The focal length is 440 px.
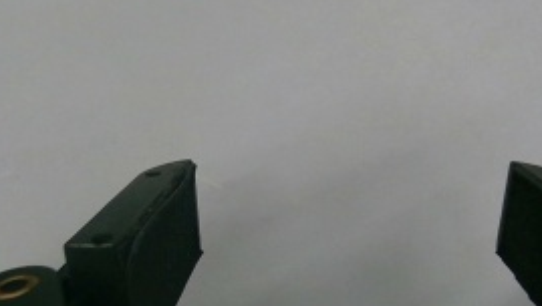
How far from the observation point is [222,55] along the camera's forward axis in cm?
17.2

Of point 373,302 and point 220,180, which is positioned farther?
point 220,180

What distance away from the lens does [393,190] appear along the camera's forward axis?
138 mm

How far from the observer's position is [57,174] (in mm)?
148

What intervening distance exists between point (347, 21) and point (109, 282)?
0.476 feet

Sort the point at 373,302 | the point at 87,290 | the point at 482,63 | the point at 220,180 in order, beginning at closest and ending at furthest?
the point at 87,290, the point at 373,302, the point at 220,180, the point at 482,63

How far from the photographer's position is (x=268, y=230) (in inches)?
5.27

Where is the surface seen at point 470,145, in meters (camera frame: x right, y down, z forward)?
(0.069, -0.002, 0.145)

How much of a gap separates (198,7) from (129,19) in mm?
28

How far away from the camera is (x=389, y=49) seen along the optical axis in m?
0.17

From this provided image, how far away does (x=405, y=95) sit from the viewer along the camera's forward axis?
0.516 feet

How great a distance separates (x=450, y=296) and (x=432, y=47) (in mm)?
97

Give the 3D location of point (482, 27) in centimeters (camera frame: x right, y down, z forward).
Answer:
(8.7, -5.2, 17.3)

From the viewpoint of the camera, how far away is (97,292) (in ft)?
0.22

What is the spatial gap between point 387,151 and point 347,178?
0.057 ft

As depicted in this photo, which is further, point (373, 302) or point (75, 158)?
point (75, 158)

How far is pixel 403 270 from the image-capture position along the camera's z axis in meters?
0.12

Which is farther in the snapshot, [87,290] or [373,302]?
[373,302]

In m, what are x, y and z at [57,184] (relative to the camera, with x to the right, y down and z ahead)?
(-0.068, 0.010, 0.146)

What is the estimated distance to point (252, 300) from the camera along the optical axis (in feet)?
0.41

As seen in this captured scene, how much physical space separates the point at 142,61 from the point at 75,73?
0.03m

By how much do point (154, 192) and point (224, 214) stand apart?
57 millimetres

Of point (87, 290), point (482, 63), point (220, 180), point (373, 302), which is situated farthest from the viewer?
point (482, 63)
